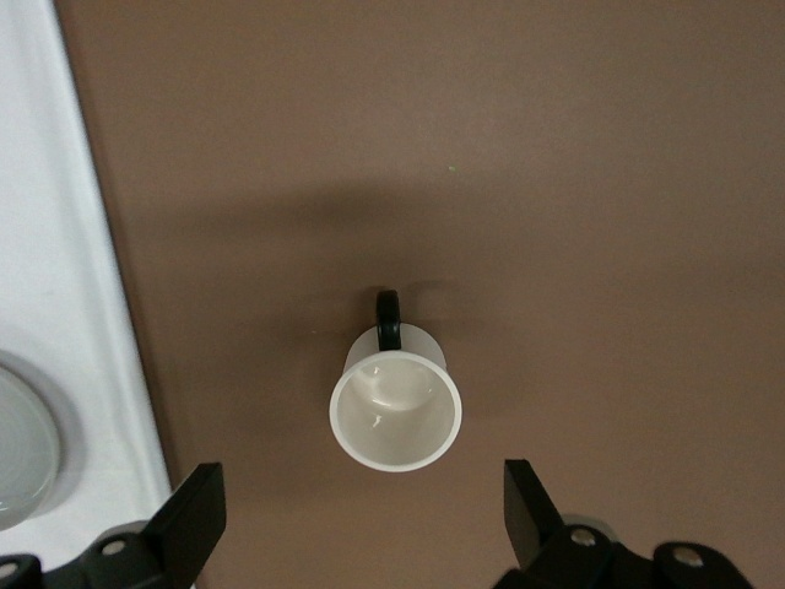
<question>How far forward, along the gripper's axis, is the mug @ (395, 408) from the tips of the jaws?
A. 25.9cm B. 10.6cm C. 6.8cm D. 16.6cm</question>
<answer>A</answer>
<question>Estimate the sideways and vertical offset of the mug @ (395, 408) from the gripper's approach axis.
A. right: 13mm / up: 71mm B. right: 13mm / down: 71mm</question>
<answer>B</answer>
